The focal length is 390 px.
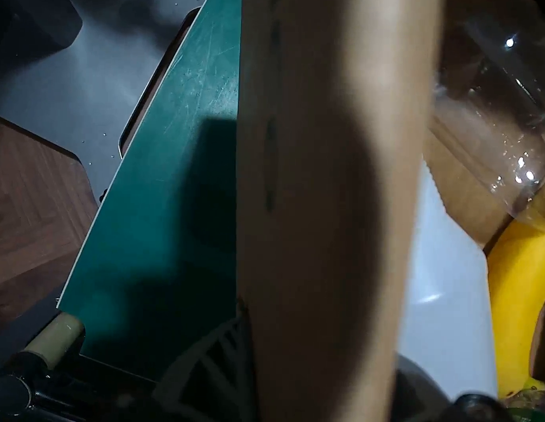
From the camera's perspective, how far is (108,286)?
1.160 ft

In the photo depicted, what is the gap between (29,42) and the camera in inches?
36.49

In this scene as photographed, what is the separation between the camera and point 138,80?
991 millimetres

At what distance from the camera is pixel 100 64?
969 mm

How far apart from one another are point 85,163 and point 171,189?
0.736 m

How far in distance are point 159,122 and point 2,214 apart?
0.938 meters

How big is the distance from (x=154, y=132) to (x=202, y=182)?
62 mm

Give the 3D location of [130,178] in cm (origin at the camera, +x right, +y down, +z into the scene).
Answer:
(-12.8, -2.9, 35.0)

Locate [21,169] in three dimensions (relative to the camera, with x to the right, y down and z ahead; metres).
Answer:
(-0.690, -0.115, 1.030)

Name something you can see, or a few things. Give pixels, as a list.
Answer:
- banana (525, 284)
- box (344, 159)
- clear bottle (530, 136)

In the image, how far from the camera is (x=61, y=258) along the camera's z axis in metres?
1.072

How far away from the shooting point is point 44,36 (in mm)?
882

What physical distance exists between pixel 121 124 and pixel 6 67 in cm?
32.8

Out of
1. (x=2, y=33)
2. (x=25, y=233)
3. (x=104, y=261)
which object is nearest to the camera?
(x=104, y=261)

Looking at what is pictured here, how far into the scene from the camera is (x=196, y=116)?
358mm

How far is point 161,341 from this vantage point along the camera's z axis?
36.7 cm

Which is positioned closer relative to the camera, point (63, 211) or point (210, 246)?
point (210, 246)

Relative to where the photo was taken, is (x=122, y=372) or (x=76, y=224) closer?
(x=122, y=372)
